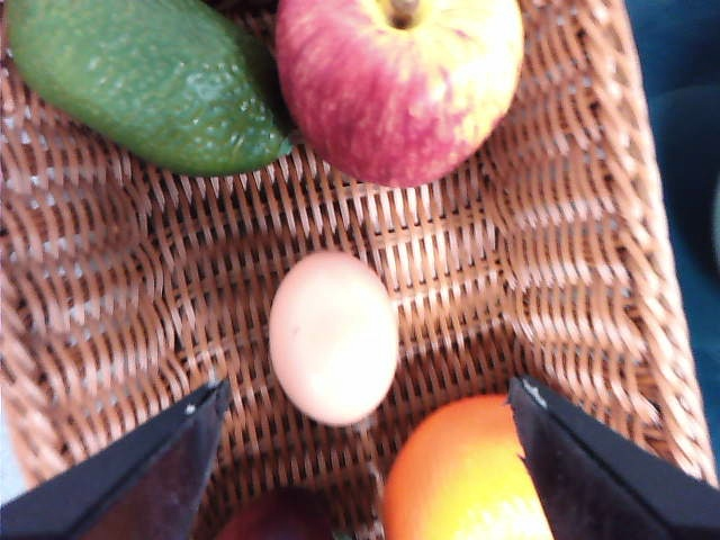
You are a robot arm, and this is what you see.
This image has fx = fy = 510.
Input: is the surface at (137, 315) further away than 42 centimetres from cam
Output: No.
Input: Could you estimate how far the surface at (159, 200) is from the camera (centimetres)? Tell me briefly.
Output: Somewhere near 19.1 centimetres.
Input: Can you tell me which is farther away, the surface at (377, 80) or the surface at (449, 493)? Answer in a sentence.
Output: That would be the surface at (449, 493).
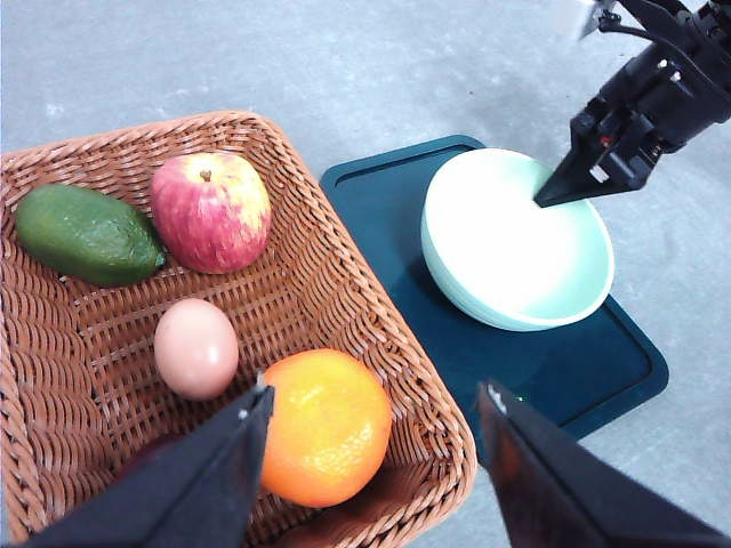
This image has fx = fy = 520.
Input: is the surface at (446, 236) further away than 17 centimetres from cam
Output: Yes.
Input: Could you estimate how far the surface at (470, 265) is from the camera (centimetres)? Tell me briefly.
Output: Somewhere near 39.4 centimetres.
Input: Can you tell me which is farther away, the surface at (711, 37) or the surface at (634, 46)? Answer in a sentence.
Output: That would be the surface at (634, 46).
